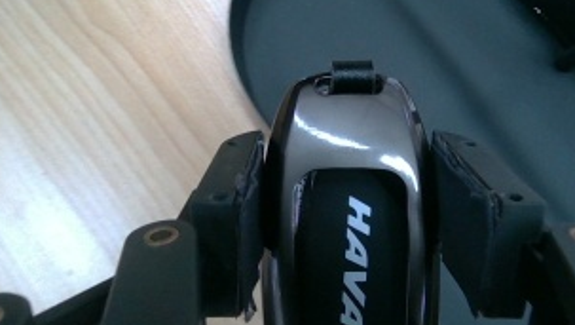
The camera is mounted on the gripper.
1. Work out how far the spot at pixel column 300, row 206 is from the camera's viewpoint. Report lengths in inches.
approx. 3.2 in
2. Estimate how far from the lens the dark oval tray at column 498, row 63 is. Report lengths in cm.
approx. 21.0 cm
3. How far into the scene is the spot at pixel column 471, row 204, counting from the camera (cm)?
approx. 7.1 cm
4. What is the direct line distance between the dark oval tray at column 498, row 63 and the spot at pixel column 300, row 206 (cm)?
approx. 18.0 cm
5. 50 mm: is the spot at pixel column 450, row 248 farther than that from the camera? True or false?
true
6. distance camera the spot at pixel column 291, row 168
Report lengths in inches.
approx. 3.2 in
